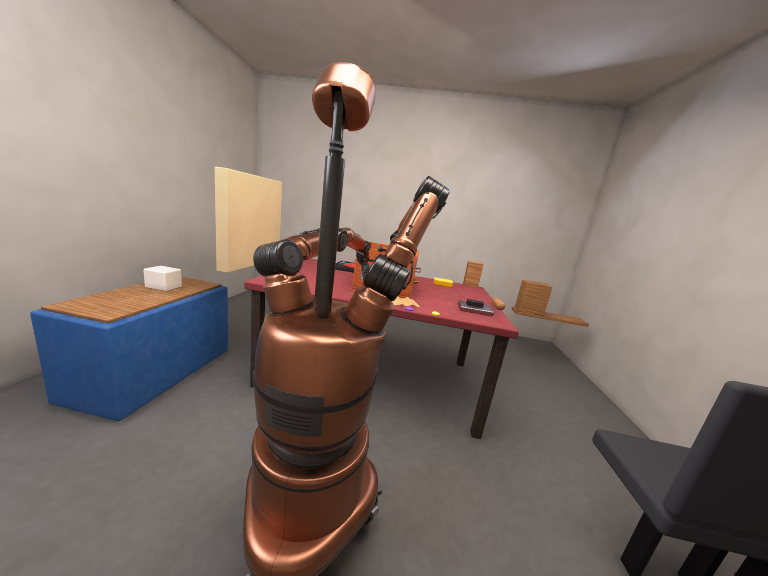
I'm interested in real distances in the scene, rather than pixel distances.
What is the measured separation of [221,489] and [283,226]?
3.005 metres

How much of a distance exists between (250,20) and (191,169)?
4.330 ft

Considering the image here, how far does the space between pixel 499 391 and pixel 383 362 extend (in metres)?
0.976

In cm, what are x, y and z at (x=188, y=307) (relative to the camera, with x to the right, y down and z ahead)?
(-126.3, 12.6, 179.9)

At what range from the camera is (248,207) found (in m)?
1.876

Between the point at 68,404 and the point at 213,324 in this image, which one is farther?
the point at 213,324

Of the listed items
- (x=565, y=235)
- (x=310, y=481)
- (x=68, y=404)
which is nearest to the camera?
(x=310, y=481)

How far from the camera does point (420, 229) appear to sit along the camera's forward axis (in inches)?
32.95

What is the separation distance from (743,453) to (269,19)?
11.583ft

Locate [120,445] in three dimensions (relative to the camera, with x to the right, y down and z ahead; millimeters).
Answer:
(-1281, 766, 1354)

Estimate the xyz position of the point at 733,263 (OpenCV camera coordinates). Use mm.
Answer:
(2032, -142, 1619)

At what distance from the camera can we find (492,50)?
7.225ft

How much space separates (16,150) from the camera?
1489 mm

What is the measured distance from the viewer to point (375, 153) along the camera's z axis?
3254 millimetres

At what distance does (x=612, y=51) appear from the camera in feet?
6.619

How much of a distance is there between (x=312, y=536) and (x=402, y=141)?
11.137ft

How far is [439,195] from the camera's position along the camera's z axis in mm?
884

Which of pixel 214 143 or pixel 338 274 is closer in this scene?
pixel 338 274

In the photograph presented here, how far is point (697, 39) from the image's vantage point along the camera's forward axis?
1793 mm

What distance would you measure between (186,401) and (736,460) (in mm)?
2375

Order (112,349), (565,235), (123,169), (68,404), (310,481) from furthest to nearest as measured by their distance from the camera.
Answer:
(565,235) → (123,169) → (68,404) → (112,349) → (310,481)

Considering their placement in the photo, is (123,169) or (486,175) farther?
(486,175)

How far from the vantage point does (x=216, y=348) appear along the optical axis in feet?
7.002
